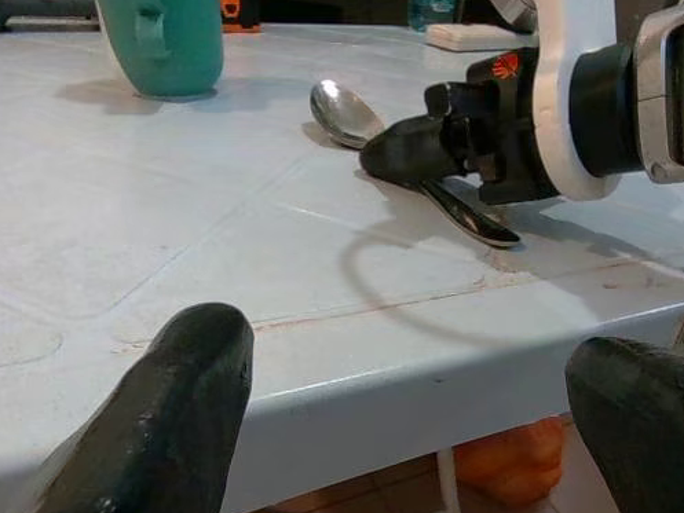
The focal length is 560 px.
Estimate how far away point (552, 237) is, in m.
0.248
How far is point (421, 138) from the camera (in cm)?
24.9
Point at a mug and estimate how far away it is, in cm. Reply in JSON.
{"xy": [157, 37], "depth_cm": 34.7}
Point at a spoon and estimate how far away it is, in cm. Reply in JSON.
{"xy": [342, 110], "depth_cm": 32.4}
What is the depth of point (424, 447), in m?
0.189
